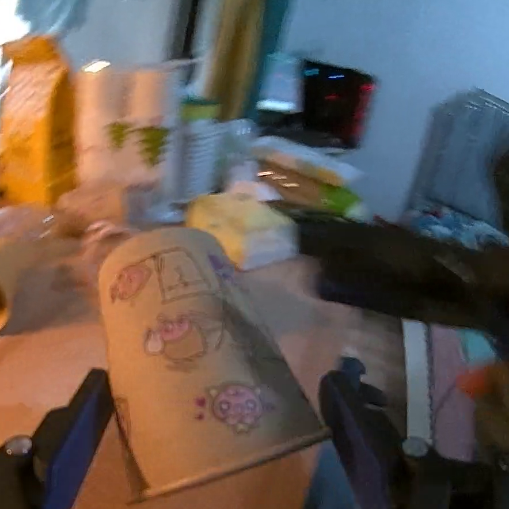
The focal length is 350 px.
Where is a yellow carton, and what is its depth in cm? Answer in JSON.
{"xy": [38, 105], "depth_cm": 39.6}
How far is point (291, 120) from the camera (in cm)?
176.8
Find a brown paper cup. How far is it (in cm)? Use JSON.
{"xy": [208, 396], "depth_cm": 8.6}
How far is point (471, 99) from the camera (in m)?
1.50
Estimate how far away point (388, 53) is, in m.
1.64
